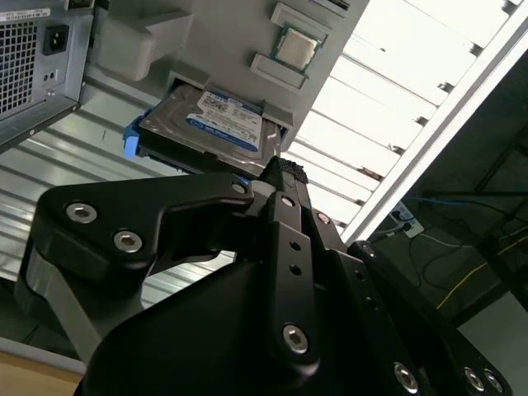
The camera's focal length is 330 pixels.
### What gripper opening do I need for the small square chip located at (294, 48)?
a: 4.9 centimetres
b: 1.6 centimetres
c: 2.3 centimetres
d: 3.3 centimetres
d

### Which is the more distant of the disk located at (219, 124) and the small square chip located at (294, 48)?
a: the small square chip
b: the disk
a

